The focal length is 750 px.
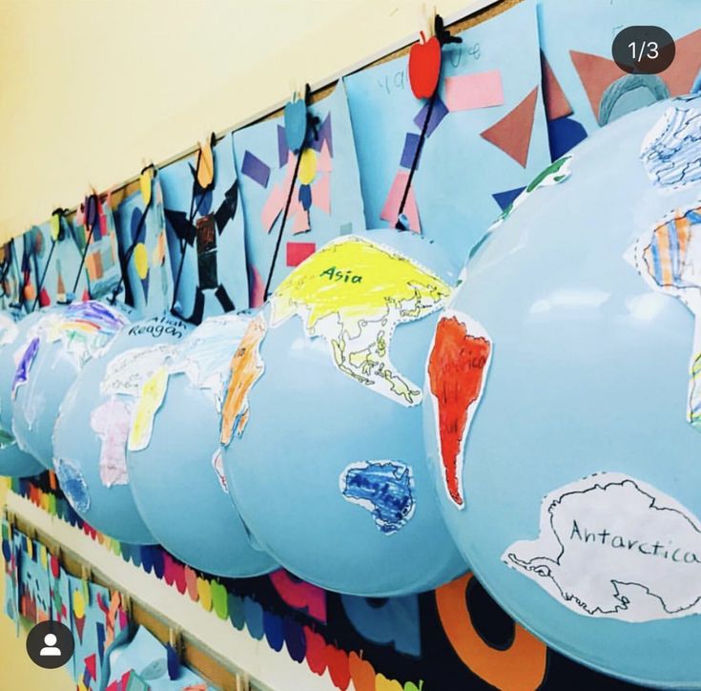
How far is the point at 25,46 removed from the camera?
158cm

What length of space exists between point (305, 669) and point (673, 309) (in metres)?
0.63

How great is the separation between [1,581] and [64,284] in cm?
105

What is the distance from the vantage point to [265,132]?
745 mm

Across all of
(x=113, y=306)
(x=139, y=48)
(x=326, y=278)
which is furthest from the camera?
(x=139, y=48)

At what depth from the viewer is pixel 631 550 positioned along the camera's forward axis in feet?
0.84

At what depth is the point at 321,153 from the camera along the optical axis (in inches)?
26.3

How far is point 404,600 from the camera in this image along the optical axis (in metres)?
0.63

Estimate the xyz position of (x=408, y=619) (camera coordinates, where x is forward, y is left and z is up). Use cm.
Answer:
(63, -5, -23)

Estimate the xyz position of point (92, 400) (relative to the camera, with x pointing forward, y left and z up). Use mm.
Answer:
(675, 231, -49)

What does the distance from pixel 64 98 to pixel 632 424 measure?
1.37 meters

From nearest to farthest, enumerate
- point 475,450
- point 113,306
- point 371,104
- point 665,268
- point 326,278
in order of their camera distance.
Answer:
point 665,268, point 475,450, point 326,278, point 371,104, point 113,306

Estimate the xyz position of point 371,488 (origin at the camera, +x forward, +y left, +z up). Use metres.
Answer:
(0.39, -0.01, -0.07)

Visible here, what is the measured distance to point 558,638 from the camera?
30cm

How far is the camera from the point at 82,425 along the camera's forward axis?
2.20ft

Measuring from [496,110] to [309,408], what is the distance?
260mm

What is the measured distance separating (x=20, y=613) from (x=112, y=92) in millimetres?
1137

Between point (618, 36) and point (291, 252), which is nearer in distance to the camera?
point (618, 36)

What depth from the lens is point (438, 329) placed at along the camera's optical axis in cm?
33

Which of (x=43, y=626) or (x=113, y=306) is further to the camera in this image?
(x=43, y=626)

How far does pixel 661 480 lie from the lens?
9.8 inches

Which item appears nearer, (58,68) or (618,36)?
(618,36)

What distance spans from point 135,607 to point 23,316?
53 cm
